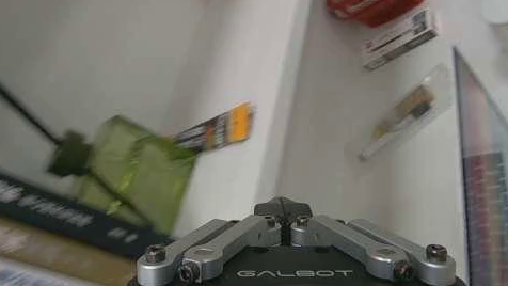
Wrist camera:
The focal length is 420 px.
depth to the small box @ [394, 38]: 0.78 m.
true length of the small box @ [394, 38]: 0.15 m.
